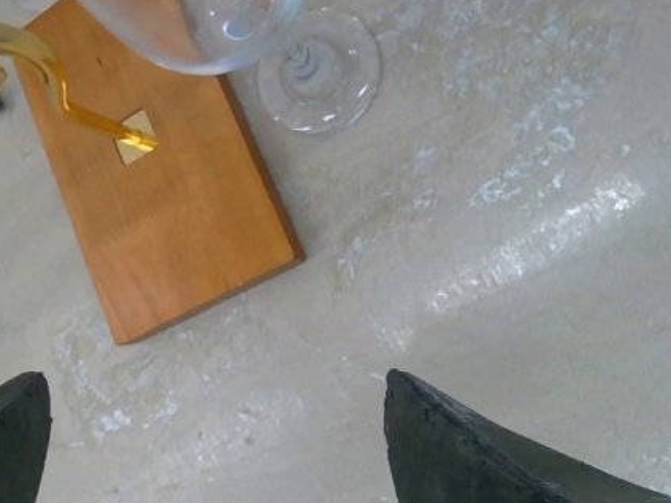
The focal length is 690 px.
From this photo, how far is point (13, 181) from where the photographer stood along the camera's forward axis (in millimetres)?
433

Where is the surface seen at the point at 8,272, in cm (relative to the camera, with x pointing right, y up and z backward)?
(-21.7, -1.3, -43.0)

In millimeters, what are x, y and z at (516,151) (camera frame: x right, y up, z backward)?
(84, 48, -349)

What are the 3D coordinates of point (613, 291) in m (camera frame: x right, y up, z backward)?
(0.123, -0.018, -0.334)

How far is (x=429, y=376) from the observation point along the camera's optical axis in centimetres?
35.4

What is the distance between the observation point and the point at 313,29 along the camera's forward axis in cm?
38.0

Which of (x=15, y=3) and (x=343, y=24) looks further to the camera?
(x=15, y=3)

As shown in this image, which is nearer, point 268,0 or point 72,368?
point 268,0

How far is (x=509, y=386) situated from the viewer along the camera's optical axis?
1.128 ft

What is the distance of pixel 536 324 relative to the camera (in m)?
0.342

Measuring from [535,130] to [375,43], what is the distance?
93 millimetres

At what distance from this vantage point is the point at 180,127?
37.7 centimetres

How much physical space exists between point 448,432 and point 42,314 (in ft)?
1.224

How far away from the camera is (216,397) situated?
0.385m

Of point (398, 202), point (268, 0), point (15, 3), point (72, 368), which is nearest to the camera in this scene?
point (268, 0)

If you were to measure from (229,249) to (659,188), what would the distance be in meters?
0.203

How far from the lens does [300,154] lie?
37.8cm

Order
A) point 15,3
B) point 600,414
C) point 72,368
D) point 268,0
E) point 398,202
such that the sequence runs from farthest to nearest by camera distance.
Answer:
point 15,3
point 72,368
point 398,202
point 600,414
point 268,0

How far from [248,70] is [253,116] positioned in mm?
27

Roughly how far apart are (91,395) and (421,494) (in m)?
0.334

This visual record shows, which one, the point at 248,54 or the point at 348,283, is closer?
the point at 248,54

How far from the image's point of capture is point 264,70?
38.6 cm

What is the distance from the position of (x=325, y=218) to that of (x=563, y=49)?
13.8 centimetres
